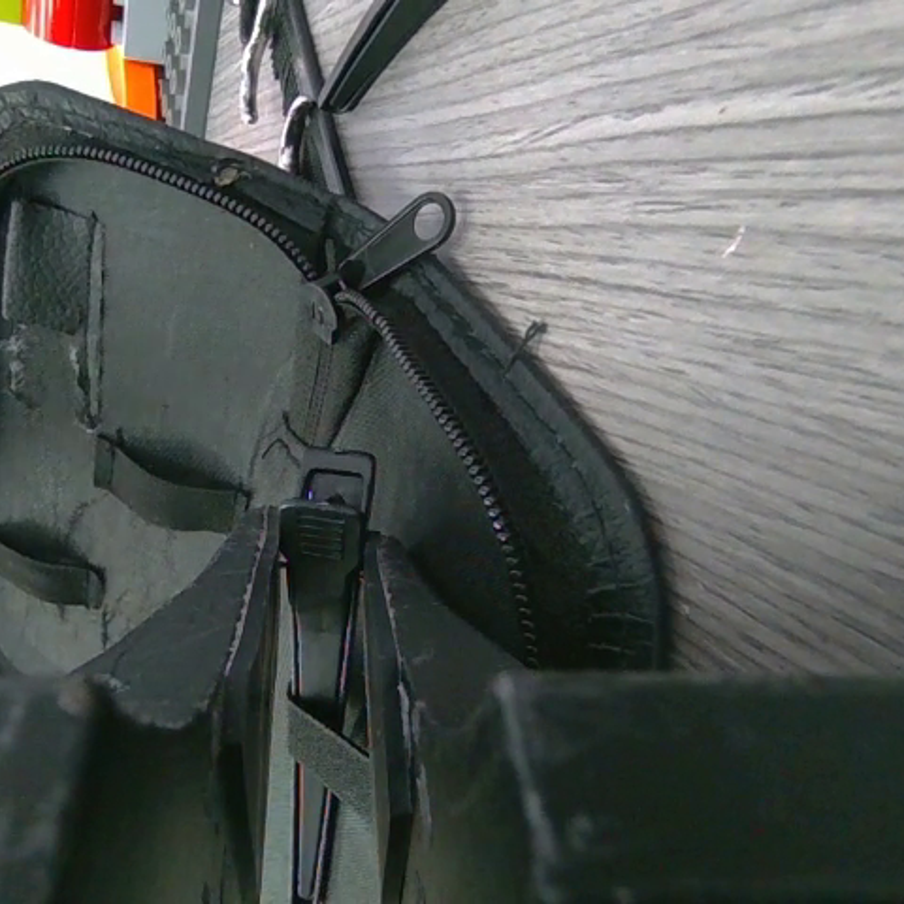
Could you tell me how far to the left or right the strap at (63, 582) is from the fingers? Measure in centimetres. Estimate: 7.8 centimetres left.
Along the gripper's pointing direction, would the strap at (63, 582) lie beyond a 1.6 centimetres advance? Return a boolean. true
